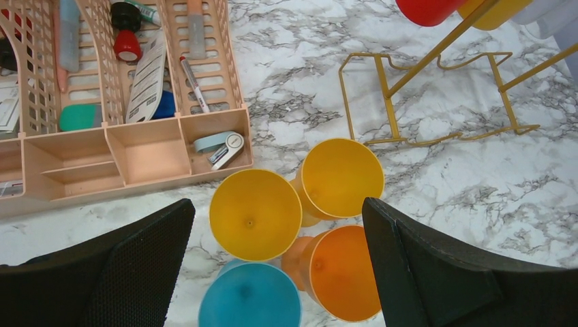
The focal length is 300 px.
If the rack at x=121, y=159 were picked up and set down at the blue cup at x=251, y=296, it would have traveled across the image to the right.
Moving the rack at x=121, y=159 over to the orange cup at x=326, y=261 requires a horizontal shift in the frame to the right.
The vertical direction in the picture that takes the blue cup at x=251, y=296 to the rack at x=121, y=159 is up.
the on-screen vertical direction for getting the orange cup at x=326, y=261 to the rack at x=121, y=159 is up
